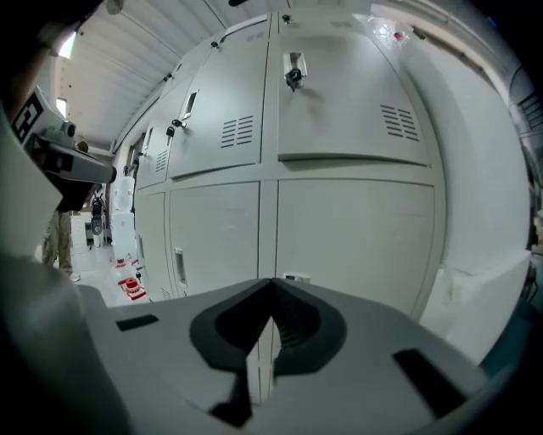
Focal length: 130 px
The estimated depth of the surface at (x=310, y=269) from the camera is 180 mm.
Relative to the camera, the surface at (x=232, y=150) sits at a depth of 215 mm.
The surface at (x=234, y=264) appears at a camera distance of 222 mm.
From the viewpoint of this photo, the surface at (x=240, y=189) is 213 mm away.
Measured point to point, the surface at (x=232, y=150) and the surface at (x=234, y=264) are 210 mm apart.
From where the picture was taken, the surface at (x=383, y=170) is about 141 mm away.
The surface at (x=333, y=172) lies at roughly 165 mm from the camera.
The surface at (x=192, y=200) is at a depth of 253 mm.
